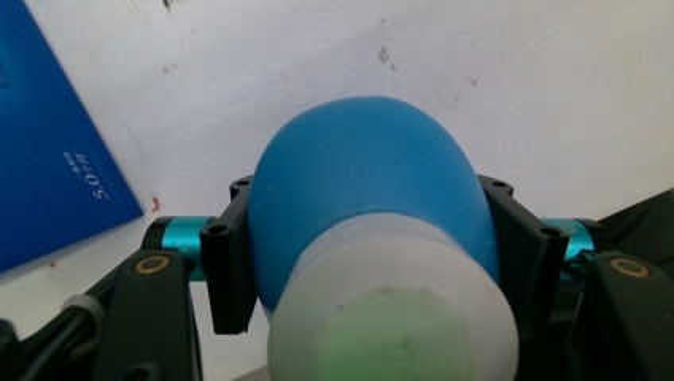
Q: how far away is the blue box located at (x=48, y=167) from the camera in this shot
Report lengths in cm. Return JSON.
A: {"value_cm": 19.0}
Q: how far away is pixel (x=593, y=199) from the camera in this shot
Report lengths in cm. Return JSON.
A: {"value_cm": 23.2}
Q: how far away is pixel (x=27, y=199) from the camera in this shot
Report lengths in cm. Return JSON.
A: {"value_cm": 17.2}
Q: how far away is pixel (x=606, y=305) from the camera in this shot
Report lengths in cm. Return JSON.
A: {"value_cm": 6.1}
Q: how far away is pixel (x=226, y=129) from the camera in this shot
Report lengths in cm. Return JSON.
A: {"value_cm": 23.6}
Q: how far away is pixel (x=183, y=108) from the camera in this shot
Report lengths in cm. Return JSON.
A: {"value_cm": 23.5}
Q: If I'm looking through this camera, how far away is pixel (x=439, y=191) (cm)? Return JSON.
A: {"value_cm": 8.2}
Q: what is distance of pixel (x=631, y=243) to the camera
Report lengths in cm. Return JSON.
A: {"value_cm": 31.8}
